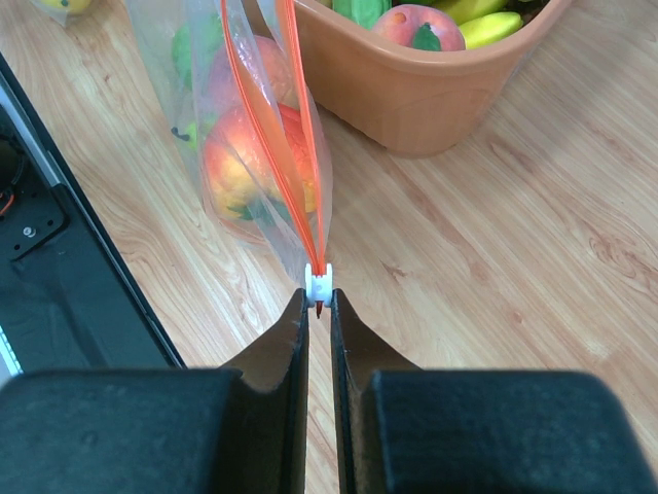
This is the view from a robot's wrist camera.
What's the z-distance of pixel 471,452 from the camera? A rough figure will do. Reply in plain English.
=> Approximately 3cm.
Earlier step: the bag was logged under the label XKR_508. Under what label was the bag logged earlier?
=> XKR_508
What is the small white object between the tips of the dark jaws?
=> It is the slider of a zip bag.
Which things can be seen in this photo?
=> Zip bag, fruit, tub, gripper, wooden surface
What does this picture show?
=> A gripper holds the slider of a clear zip bag with fruit inside, next to a tub of more fruit on a wood-grain surface.
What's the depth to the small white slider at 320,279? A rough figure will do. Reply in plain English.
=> Depth: 14cm.
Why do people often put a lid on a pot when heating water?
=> A lid keeps the heat in, so the water boils sooner.
